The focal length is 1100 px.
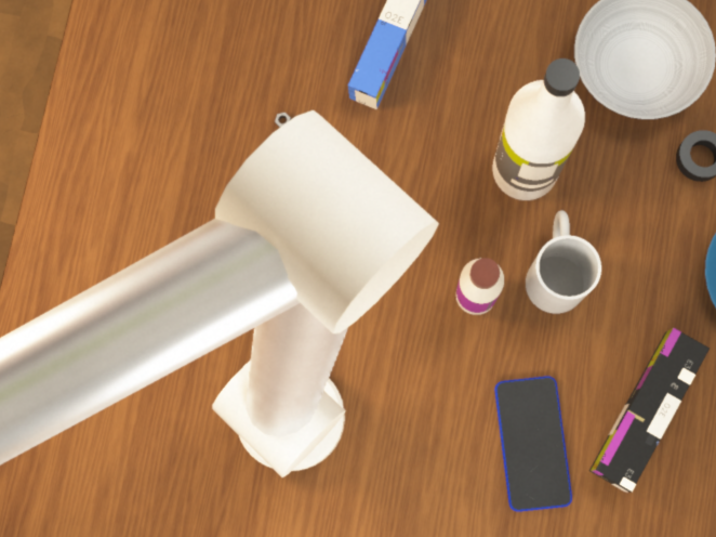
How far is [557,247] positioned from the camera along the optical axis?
1191mm

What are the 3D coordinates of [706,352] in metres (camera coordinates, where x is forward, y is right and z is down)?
(1.179, 0.377, 0.090)

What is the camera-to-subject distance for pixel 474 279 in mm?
1106

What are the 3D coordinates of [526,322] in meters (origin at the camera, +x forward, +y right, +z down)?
(1.233, 0.190, 0.060)

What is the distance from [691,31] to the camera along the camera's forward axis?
1.261 m

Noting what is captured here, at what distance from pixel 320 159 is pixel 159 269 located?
114mm

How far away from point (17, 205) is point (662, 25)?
127.9 centimetres

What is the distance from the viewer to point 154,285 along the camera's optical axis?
63.3 centimetres

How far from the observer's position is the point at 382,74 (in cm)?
124.7

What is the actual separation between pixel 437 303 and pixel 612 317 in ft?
0.648

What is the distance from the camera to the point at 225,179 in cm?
127.9

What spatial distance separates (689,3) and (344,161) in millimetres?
774

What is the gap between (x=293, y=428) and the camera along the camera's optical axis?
3.358 feet

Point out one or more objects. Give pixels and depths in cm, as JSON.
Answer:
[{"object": "bowl", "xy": [645, 52], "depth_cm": 128.3}, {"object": "box", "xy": [394, 28], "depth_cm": 125.6}, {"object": "bottle", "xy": [540, 132], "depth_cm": 105.4}]

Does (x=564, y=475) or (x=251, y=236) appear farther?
(x=564, y=475)

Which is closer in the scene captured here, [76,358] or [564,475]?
[76,358]

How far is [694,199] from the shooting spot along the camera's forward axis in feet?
4.106
